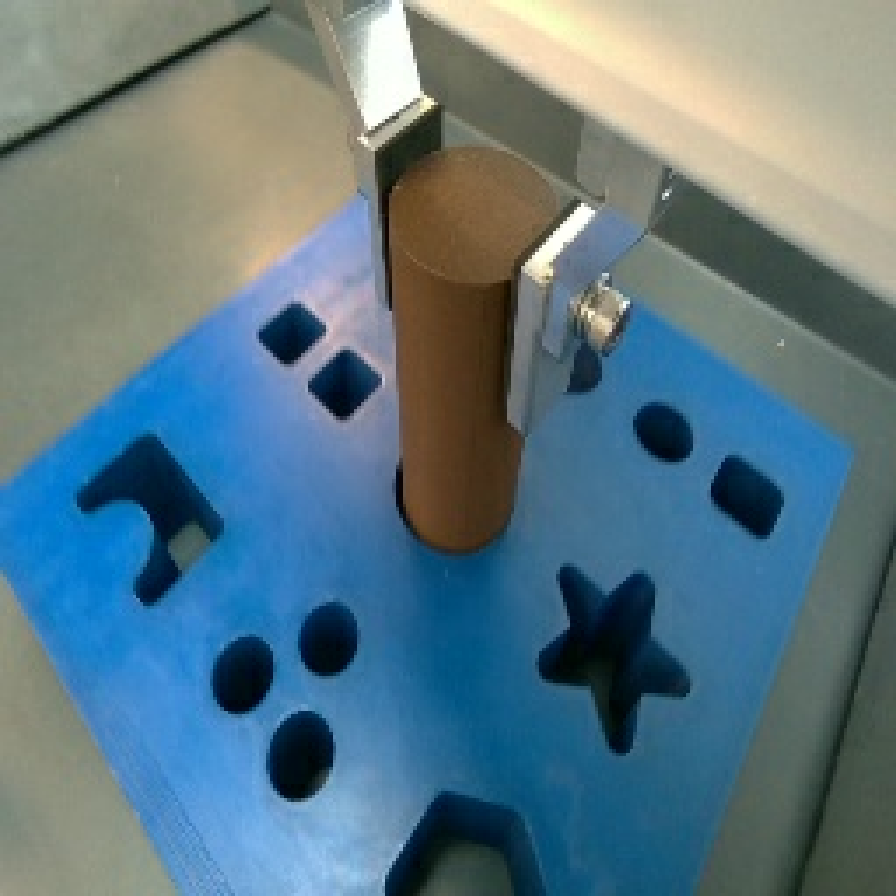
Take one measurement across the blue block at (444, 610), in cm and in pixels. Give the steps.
Real span ≈ 24.7 cm
Opposite edges: (41, 459), (752, 727)
Span in the image = √((752 − 41)² + (727 − 459)²) = 760 px
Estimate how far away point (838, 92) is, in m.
0.06
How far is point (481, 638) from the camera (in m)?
0.17
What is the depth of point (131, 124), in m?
0.40
